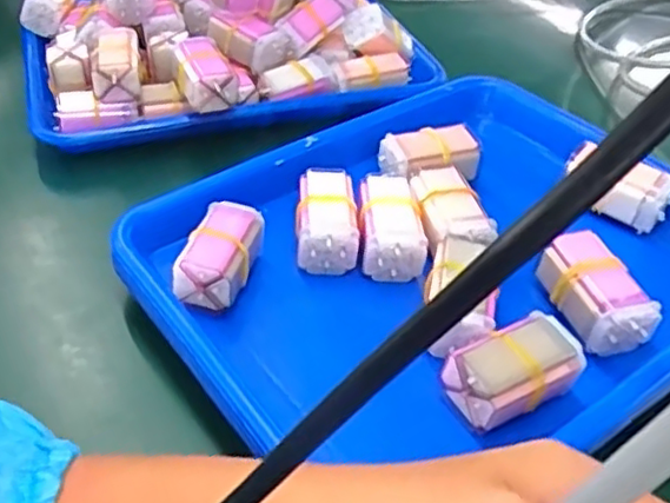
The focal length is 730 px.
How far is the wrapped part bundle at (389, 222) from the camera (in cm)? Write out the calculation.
Opposite edges: (392, 176), (396, 282)
Physical size ~ 6.2 cm
Size in pixels = sqrt((396 - 392)**2 + (282 - 176)**2) = 106 px
Depth = focal length * physical size / size in pixels = 730 * 6.2 / 106 = 42.7 cm
